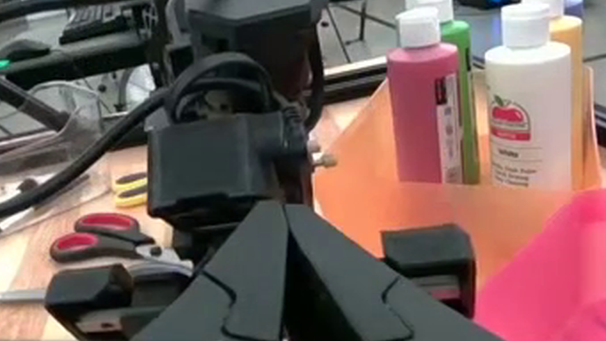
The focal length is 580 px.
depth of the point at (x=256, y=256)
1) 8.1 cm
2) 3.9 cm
1
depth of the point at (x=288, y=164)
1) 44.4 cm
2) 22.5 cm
2
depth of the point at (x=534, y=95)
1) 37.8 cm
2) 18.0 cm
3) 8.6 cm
1
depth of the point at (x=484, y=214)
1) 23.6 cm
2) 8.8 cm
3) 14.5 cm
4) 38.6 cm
4
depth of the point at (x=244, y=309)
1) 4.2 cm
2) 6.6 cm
2
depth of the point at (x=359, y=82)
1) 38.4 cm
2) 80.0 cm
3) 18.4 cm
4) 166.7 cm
2
